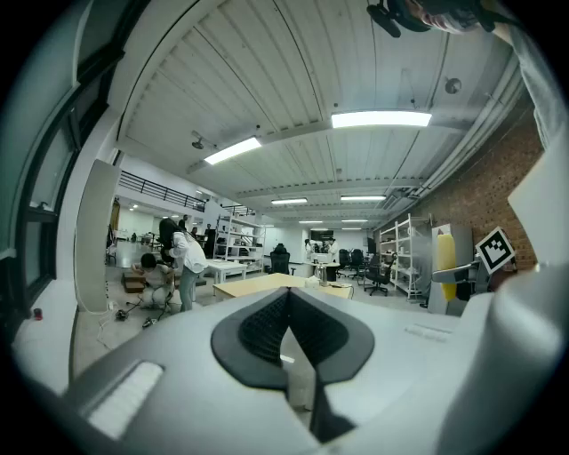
camera to the spot at pixel (189,150) longer than camera to the spot at pixel (399,264)?
a) No
b) Yes
a
I need to know which is nearer the camera, the spot at pixel (360,120) or the spot at pixel (214,261).
a) the spot at pixel (214,261)
b) the spot at pixel (360,120)
b
Does the spot at pixel (358,224) appear closer to the camera than the spot at pixel (210,251) in this picture?
a) Yes
b) No
b
Camera distance of the spot at pixel (368,195)?
a) 3.06 metres
b) 6.31 metres
a
